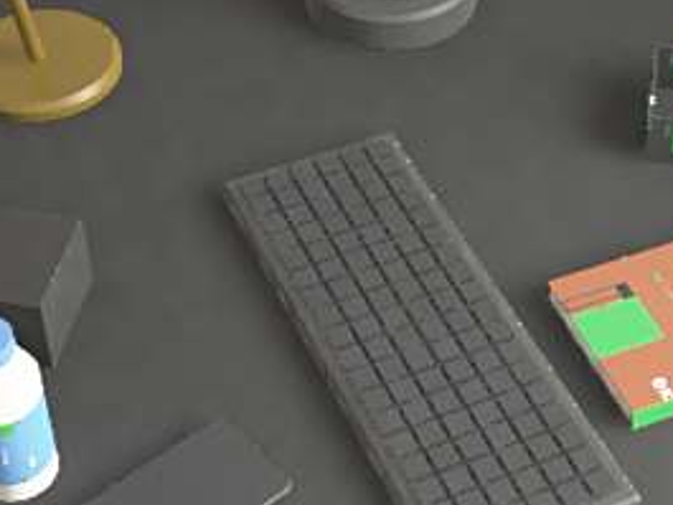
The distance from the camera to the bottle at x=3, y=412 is 100.7 centimetres.
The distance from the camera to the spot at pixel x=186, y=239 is 121.3 centimetres.
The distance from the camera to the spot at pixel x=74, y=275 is 115.0 centimetres.
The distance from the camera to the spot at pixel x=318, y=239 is 118.8 centimetres.
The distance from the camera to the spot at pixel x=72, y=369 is 113.5 centimetres.
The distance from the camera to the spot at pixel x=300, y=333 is 114.5 centimetres.
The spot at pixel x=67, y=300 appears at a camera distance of 114.2 centimetres.
